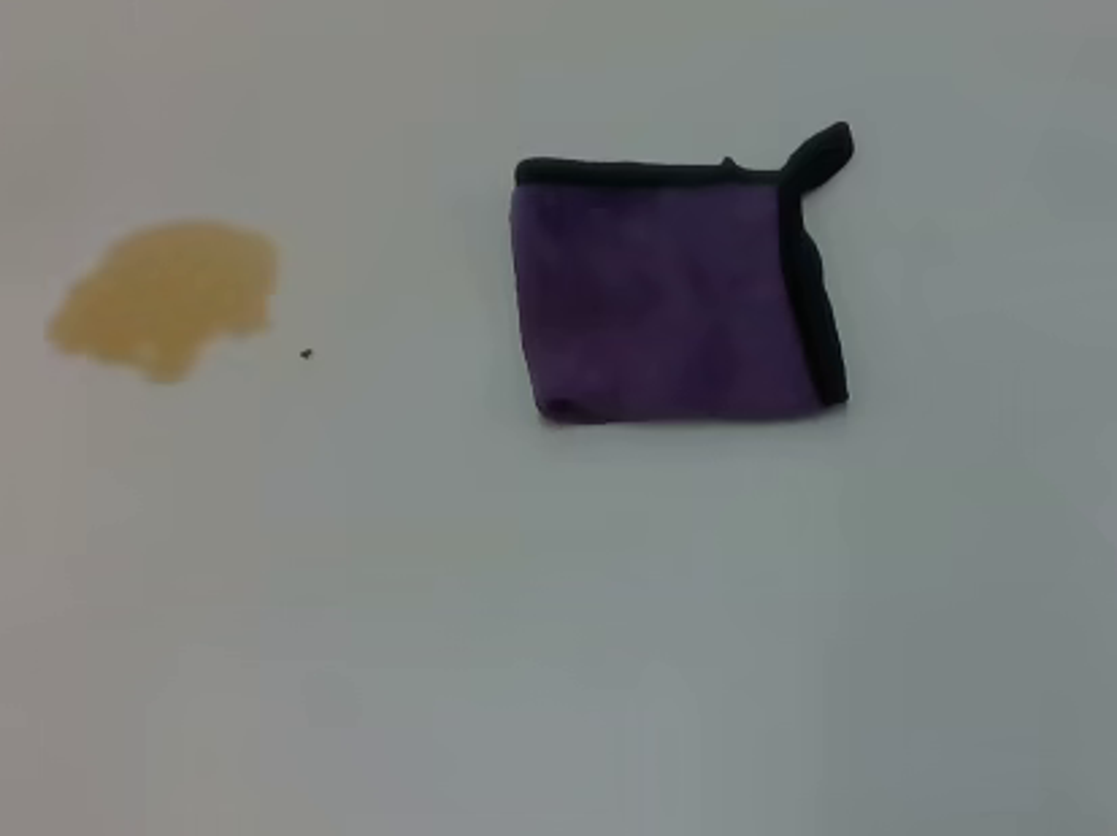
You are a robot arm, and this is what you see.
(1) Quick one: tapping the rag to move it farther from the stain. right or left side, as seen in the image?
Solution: Left.
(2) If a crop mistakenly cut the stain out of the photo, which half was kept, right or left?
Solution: Right.
